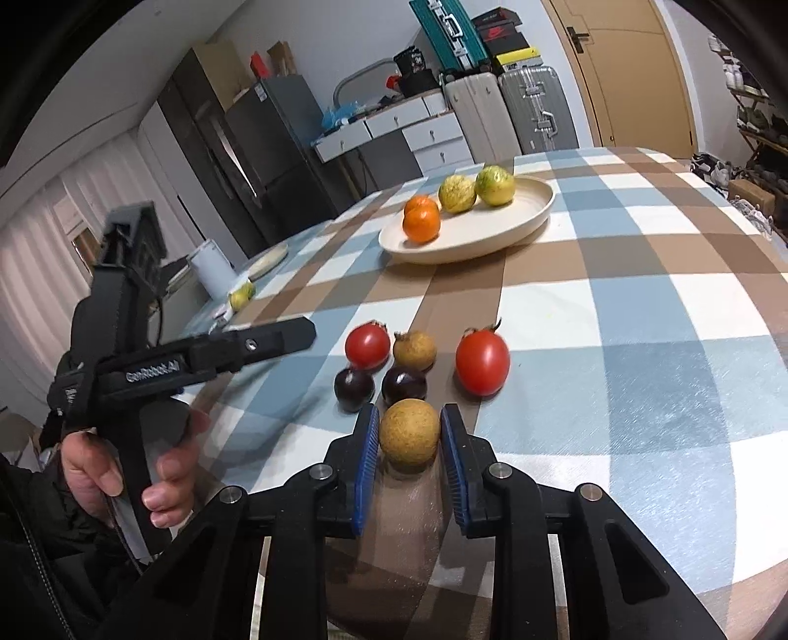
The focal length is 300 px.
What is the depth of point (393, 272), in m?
0.311
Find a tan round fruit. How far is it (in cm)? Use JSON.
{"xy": [411, 423], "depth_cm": 12.2}
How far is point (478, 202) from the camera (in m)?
0.363
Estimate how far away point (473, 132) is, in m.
1.587
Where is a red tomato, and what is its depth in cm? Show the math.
Location: (368, 345)
Opposite edges: (360, 325), (375, 367)
Size in the image = √((375 − 360)² + (367 − 325)²) = 45 px
True size ≈ 3.0 cm
Distance from the camera = focal length × true size ÷ size in the image = 300 × 3.0 ÷ 45 = 20.0 cm
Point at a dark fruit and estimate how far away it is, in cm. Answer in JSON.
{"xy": [354, 387], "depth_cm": 17.7}
